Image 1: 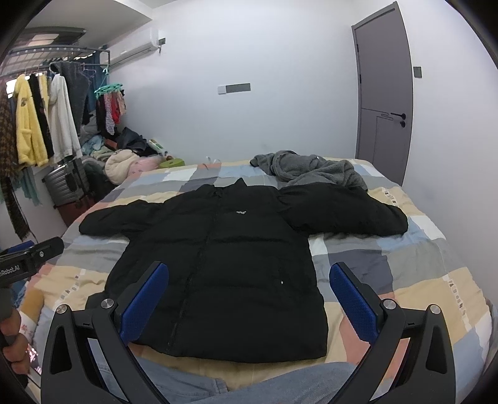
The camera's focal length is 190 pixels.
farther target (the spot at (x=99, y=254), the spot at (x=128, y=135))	the spot at (x=128, y=135)
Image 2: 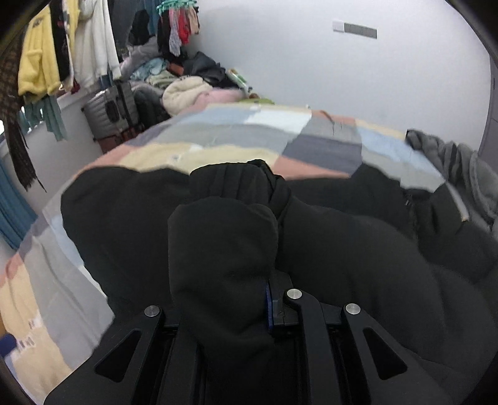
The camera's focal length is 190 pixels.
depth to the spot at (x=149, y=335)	2.1 inches
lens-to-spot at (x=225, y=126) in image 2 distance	20.5 inches
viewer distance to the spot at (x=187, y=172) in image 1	43.8 inches
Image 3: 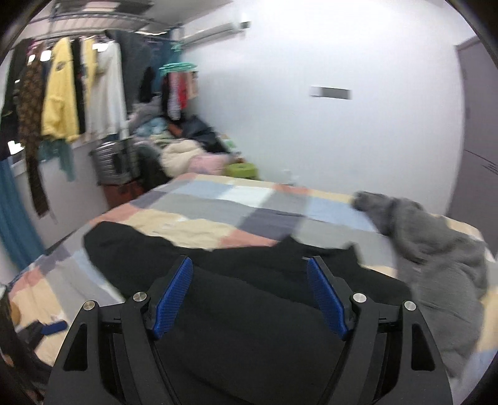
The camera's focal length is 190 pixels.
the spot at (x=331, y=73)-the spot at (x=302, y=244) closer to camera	the spot at (x=302, y=244)
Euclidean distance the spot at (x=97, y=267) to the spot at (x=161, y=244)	9.3 inches
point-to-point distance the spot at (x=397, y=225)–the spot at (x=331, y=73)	54.8 inches
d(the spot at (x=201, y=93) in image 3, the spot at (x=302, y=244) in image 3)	75.2 inches
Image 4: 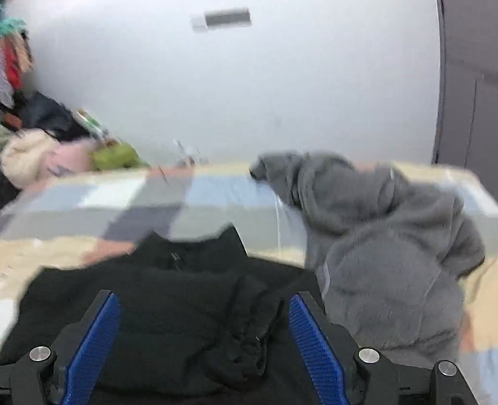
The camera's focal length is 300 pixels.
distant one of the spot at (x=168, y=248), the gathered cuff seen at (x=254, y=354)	the spot at (x=168, y=248)
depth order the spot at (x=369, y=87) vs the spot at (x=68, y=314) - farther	the spot at (x=369, y=87)
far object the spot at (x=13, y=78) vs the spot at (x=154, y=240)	the spot at (x=13, y=78)
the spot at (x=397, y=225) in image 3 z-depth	16.2 inches
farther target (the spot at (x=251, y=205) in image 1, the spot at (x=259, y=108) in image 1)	the spot at (x=259, y=108) in image 1
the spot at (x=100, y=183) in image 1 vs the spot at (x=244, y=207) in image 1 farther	the spot at (x=100, y=183) in image 1
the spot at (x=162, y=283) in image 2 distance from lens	6.0 inches
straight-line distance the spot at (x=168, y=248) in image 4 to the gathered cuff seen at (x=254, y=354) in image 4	12.2 inches
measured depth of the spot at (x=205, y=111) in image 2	27.1 inches
